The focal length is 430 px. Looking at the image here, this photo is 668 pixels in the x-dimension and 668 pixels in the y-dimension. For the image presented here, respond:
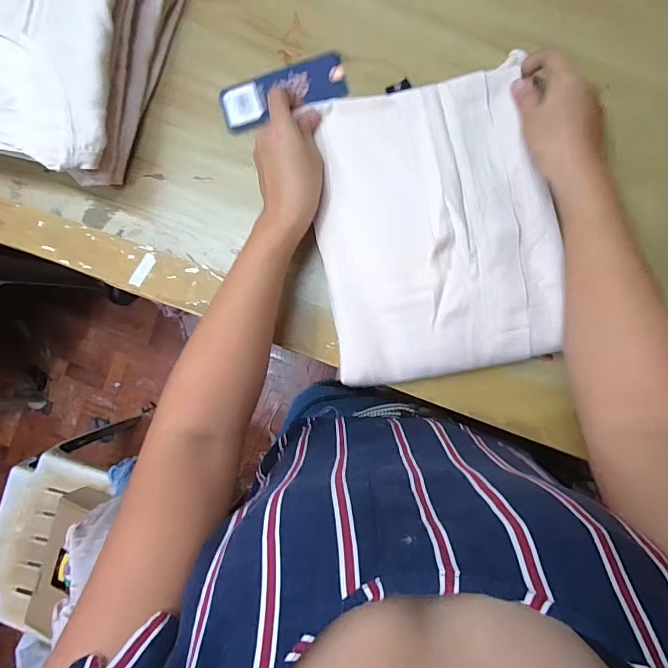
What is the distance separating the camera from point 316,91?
1.346 feet

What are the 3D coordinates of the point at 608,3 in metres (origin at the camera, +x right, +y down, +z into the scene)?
(0.255, -0.307, 0.399)

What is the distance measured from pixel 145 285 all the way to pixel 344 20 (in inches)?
12.61

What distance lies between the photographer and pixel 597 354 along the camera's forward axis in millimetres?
310

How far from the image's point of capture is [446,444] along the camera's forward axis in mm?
338

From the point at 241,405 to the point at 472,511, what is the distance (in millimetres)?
180

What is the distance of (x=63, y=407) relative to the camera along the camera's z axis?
52.44 inches

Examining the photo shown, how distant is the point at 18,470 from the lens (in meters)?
0.933

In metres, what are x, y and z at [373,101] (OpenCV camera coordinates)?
(0.035, -0.207, 0.381)

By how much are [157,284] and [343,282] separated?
0.186 meters

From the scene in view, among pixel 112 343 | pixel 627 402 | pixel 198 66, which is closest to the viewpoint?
pixel 627 402

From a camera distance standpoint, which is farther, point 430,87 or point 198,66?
point 198,66

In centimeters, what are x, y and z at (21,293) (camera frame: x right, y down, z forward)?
(-91.6, -12.0, 125.7)

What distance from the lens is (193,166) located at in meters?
0.421

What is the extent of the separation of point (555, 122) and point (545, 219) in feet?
0.255

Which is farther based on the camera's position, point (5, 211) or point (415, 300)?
point (5, 211)

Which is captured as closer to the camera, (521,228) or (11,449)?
(521,228)

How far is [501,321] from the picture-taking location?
0.361 meters

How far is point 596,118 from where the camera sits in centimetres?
33.4

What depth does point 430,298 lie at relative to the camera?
35.9 cm

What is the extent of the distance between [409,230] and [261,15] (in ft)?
0.871

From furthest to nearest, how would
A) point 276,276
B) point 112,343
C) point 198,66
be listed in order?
point 112,343 > point 198,66 > point 276,276

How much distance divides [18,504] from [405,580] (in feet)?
3.470
